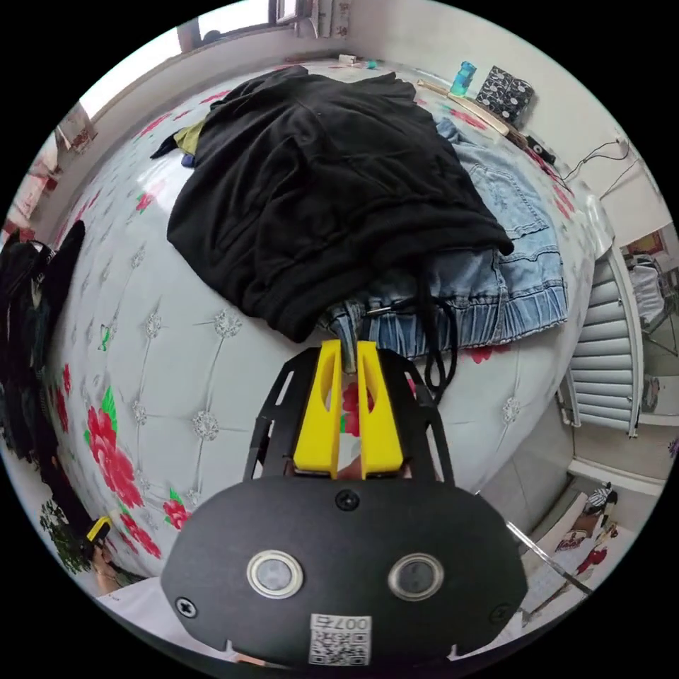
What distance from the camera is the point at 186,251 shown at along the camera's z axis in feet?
0.954

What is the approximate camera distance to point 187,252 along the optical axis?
0.290m
